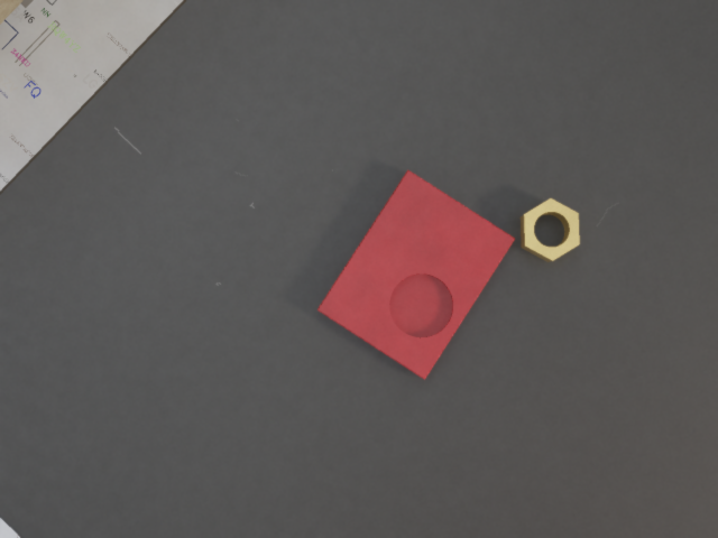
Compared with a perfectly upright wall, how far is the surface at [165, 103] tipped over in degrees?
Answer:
90°
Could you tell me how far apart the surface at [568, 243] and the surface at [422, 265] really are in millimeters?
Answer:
69mm
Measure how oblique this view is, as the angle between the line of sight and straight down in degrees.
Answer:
3°
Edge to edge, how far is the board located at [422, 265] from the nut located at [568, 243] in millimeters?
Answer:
4mm
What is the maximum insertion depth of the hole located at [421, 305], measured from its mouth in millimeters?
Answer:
4mm
